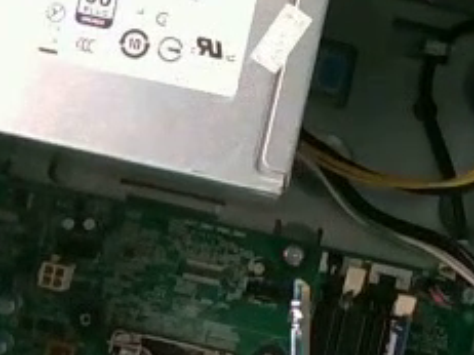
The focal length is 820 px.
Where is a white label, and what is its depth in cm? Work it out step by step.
Position in the image: (292, 21)
Edges: (262, 67), (300, 11)
Size in the image = sqrt((300 - 262)^2 + (67 - 11)^2) = 68 px
Physical size: about 1.5 cm
Depth = focal length * physical size / size in the image = 820 * 1.5 / 68 = 18.1 cm
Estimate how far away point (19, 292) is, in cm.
32.4
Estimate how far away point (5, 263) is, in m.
0.326
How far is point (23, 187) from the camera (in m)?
0.327
